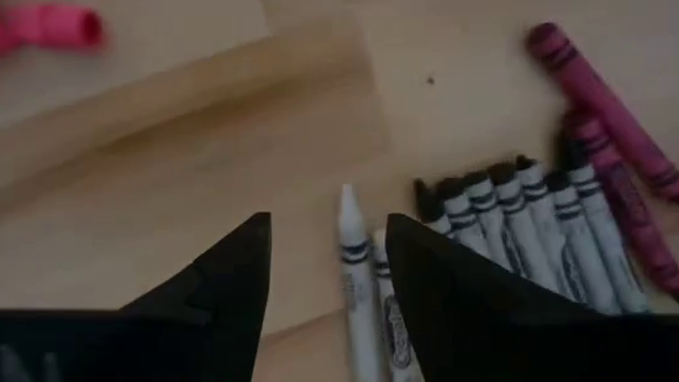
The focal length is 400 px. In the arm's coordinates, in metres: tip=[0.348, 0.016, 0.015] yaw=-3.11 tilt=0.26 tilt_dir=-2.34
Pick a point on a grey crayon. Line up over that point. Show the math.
Grey crayon: pixel (573, 223)
Going straight down, the gripper lands at: (315, 211)
Offset right in the image ≈ 0.089 m
Offset up in the image ≈ -0.007 m
Image right, in the arm's axes = (cos(yaw), sin(yaw)) = (cos(-3.11), sin(-3.11)) = (-1.000, -0.032)
Image up, in the arm's axes = (-sin(yaw), cos(yaw)) = (0.032, -1.000)
Move = offset right × image right + offset up × image up = 0.089 × (-1.000, -0.032) + (-0.007) × (0.032, -1.000) = (-0.089, 0.004) m
Goal = tip + move = (0.348, 0.016) + (-0.089, 0.004) = (0.259, 0.020) m
Length of the move = √((-0.089)² + 0.004²) = 0.089 m
Lined up to begin with (within 0.02 m)? 0.089 ≥ 0.02, so no
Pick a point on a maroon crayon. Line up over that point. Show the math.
Maroon crayon: pixel (587, 90)
Going straight down, the gripper lands at: (315, 211)
Offset right in the image ≈ 0.086 m
Offset up in the image ≈ 0.038 m
Image right, in the arm's axes = (cos(yaw), sin(yaw)) = (cos(-3.11), sin(-3.11)) = (-1.000, -0.032)
Image up, in the arm's axes = (-sin(yaw), cos(yaw)) = (0.032, -1.000)
Move = offset right × image right + offset up × image up = 0.086 × (-1.000, -0.032) + 0.038 × (0.032, -1.000) = (-0.085, -0.041) m
Goal = tip + move = (0.348, 0.016) + (-0.085, -0.041) = (0.263, -0.025) m
Length of the move = √((-0.085)² + (-0.041)²) = 0.094 m
Lined up to begin with (within 0.02 m)? 0.094 ≥ 0.02, so no
